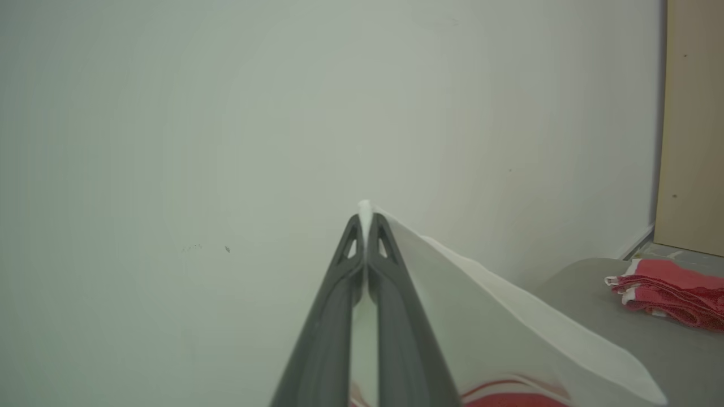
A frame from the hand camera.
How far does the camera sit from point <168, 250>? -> About 0.339 m
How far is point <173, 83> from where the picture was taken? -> About 0.316 m
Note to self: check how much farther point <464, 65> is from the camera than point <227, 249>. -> About 0.130 m
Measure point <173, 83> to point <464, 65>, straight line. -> About 0.468 m
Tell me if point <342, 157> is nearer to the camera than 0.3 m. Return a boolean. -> False
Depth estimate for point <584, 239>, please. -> About 0.787 m
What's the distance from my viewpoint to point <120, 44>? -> About 0.288 m
